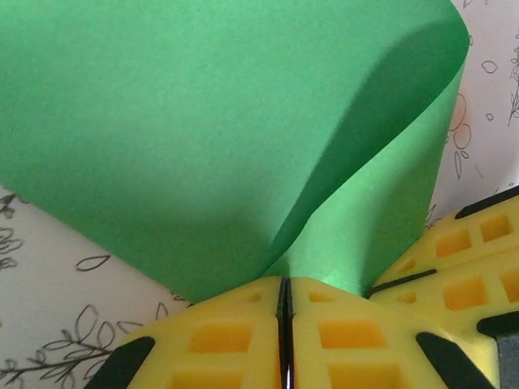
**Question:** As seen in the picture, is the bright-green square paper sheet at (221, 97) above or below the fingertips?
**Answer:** Above.

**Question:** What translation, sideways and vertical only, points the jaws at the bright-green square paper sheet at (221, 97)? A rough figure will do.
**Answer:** Left: 1 in and up: 2 in.

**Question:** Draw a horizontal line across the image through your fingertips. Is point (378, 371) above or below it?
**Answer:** Below.

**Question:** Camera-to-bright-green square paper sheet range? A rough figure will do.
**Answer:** 3 in.

